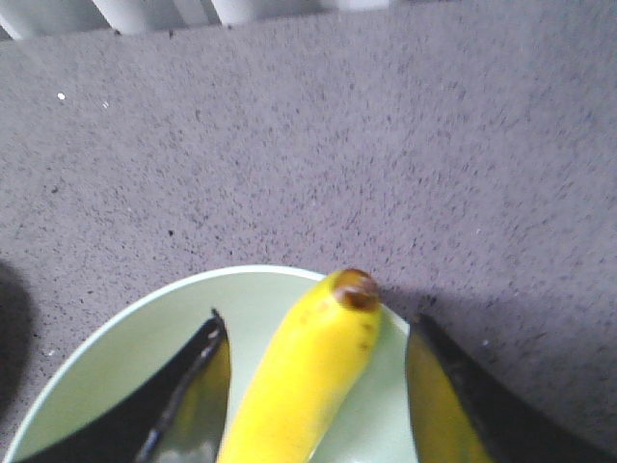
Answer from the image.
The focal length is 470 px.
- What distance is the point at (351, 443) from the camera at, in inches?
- About 9.4 inches
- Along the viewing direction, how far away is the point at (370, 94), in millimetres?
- About 378 millimetres
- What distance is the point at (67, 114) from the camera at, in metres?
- About 0.455 metres
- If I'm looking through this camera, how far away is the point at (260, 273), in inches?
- About 8.1 inches
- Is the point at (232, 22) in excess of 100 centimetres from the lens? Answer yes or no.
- No
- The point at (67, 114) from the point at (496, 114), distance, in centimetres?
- About 38.3 centimetres
